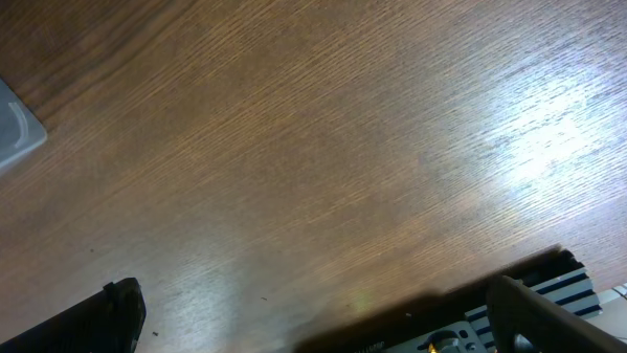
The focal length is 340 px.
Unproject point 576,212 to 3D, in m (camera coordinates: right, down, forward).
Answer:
(0.212, 0.029, 0.276)

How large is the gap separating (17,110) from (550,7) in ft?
1.24

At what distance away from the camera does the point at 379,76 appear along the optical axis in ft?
0.77

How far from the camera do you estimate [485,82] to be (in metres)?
0.23

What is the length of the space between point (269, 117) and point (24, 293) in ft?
1.05

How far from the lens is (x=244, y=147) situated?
0.26 meters

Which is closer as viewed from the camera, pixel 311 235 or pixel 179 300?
pixel 311 235

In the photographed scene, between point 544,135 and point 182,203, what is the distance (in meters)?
0.29

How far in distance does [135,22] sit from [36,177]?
6.50 inches

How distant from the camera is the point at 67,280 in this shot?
1.078 feet

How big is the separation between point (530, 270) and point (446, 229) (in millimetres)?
90

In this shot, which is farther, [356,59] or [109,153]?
[109,153]

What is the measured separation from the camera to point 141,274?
1.055 ft

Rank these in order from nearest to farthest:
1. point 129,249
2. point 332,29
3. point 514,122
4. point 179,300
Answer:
1. point 332,29
2. point 514,122
3. point 129,249
4. point 179,300

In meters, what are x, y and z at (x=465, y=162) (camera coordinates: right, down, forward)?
(0.116, -0.011, 0.261)

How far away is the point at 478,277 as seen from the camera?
308mm

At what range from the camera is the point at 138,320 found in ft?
0.30

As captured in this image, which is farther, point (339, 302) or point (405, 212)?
point (339, 302)

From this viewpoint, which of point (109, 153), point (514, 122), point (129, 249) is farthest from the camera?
point (129, 249)

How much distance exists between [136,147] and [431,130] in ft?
0.75

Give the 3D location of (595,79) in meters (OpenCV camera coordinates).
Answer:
(0.192, -0.066, 0.232)

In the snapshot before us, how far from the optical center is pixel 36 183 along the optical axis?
0.930 feet

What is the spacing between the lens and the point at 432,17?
0.22 metres
